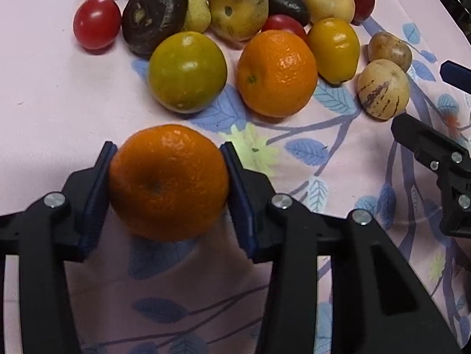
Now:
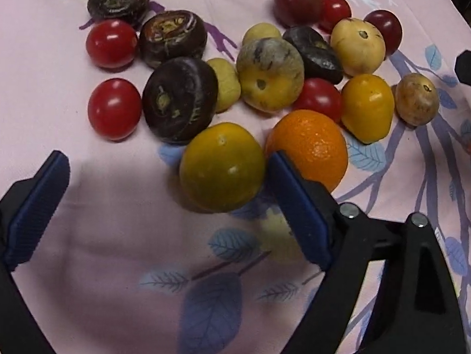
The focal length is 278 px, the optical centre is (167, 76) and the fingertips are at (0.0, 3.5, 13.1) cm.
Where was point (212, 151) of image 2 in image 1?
[176, 48]
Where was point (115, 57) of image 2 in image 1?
out of view
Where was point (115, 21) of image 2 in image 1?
out of view
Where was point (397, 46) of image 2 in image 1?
[369, 11]
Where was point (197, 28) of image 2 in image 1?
out of view
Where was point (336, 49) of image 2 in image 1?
[306, 1]
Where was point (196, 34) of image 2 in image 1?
out of view
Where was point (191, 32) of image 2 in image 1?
out of view
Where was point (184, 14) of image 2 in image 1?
out of view
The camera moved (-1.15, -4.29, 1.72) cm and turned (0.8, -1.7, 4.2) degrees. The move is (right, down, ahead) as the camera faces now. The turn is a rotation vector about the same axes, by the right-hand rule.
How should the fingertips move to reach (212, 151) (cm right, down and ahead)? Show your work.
Same point in image 1: (176, 48)
Lens distortion: small
With the camera's turn undone = (176, 48) rotated by (-0.8, 1.7, -4.2) degrees = (182, 51)
Shift in y = 51 − 151 = -100 px
Pixels from centre = 51 − 76 = -25 px
Depth = (focal length × move down − pixels from centre × move ahead) ÷ shift = (278 × (-4.29) − (-25) × 1.72) ÷ (-100) = (-1192.62 − (-43)) ÷ (-100) = -1149.62 ÷ (-100) = 11.5 cm
Right of the camera ≈ 2.0 cm
Down from the camera ≈ 3.2 cm
Offset = (right, down, depth) − fingertips = (2.0, 3.2, 11.5) − (0.0, 3.5, 13.1) = (2.0, -0.3, -1.6) cm
Would closing now pinch that exact spot? yes
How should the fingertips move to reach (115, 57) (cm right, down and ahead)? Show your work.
Same point in image 1: out of view, so can't triangulate
Depth ≈ 15.6 cm
Right of the camera = (x − centre x) × depth ÷ focal length = (115 − 167) × 15.6 ÷ 278 = -2.9 cm
Down from the camera = (y − centre y) × depth ÷ focal length = (57 − 76) × 15.6 ÷ 278 = -1.1 cm
Offset = (right, down, depth) − fingertips = (-2.9, -1.1, 15.6) − (0.0, 3.5, 13.1) = (-2.9, -4.6, 2.5) cm
Would closing now pinch that exact spot? no
